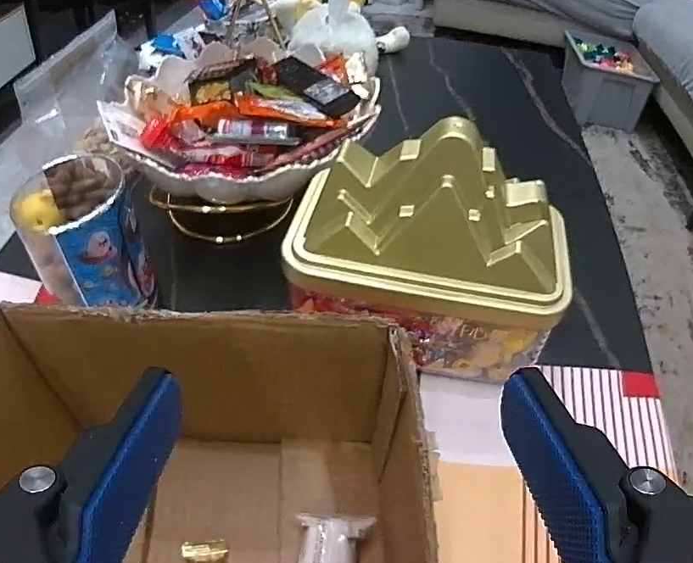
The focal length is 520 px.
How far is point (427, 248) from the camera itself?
34.1cm

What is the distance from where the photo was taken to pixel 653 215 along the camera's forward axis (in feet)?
3.92

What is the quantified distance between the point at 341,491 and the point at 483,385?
0.483 ft

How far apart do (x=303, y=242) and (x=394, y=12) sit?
2134 millimetres

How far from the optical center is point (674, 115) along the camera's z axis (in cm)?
122.8

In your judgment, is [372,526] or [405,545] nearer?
[405,545]

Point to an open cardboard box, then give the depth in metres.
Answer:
(199, 367), 0.289 metres

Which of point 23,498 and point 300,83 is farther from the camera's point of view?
point 300,83

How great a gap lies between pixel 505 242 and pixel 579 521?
0.28 meters

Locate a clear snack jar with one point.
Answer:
(89,231)

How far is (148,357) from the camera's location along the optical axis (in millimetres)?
282

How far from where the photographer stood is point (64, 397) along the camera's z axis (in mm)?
322

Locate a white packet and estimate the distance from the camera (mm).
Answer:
(328, 560), 285 mm

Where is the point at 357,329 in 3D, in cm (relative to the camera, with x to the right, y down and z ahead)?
(0.6, 2.4, 26.6)

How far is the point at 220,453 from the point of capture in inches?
14.01

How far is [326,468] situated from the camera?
34.8 centimetres

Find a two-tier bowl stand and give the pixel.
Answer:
(242, 172)

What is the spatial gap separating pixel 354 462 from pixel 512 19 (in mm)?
1672

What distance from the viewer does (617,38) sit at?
1.50 m

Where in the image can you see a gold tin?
(428,231)

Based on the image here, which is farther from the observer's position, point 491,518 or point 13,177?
point 13,177

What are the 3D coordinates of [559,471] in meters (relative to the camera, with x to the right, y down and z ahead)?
(0.035, 0.032, 0.078)
